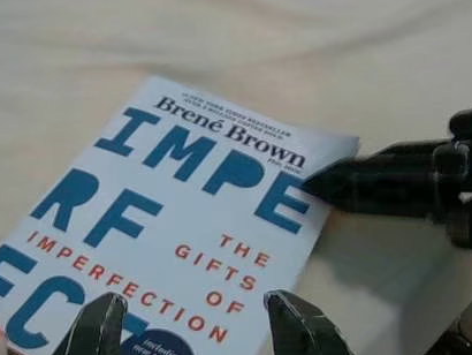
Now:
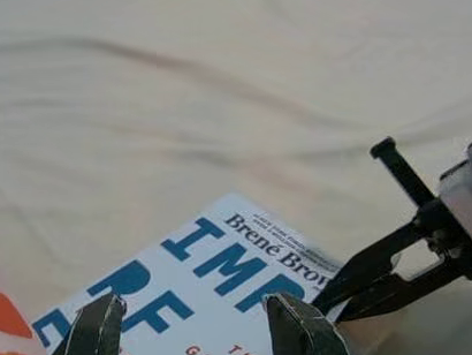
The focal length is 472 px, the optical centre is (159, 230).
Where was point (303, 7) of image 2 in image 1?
out of view
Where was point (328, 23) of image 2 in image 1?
out of view
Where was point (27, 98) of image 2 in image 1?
out of view
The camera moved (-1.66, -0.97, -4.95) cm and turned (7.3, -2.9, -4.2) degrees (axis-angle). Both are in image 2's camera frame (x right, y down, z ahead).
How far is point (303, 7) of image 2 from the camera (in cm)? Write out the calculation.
Same point in image 1: out of view, so can't triangulate
Depth ≈ 62.6 cm
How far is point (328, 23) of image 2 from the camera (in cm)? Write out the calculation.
Same point in image 1: out of view, so can't triangulate
Depth ≈ 58.1 cm
